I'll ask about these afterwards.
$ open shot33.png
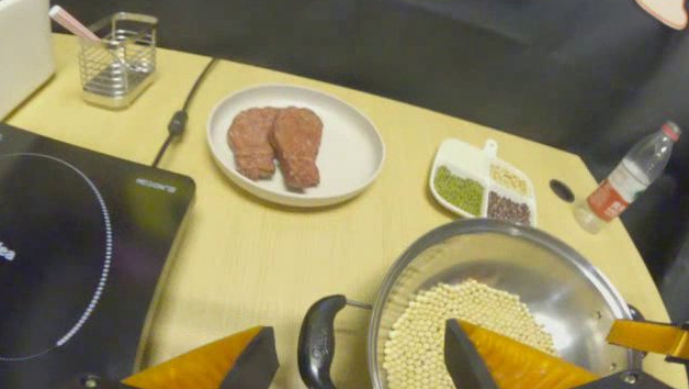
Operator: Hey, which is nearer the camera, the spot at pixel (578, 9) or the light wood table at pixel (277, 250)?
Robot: The light wood table at pixel (277, 250)
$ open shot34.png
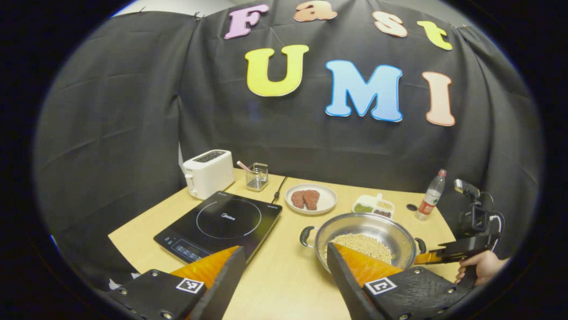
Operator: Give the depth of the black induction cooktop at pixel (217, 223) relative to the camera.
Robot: 0.467 metres
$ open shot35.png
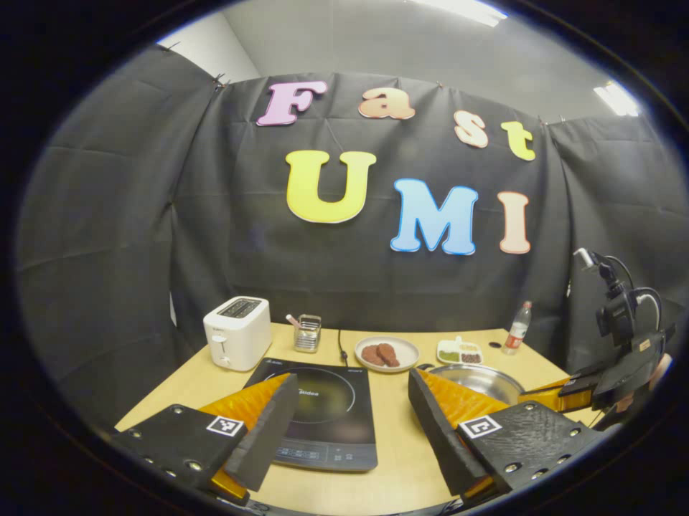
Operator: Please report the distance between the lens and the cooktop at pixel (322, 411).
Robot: 0.368 metres
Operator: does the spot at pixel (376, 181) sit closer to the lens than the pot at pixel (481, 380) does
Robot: No
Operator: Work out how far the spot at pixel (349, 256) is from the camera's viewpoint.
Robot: 0.887 metres
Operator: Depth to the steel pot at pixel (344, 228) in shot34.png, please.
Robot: 0.460 metres
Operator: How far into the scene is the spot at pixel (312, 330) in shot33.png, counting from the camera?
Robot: 0.190 metres
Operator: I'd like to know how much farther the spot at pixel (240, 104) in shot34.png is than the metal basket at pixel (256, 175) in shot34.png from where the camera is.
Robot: 0.138 metres
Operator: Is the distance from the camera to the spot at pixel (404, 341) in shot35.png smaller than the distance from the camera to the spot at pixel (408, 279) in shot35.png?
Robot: Yes
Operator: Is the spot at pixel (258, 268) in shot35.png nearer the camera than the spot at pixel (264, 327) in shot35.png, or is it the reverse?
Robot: The spot at pixel (264, 327) in shot35.png
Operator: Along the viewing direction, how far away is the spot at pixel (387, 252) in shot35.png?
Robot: 0.883 metres
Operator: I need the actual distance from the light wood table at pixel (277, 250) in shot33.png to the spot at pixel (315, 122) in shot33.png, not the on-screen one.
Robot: 0.205 metres
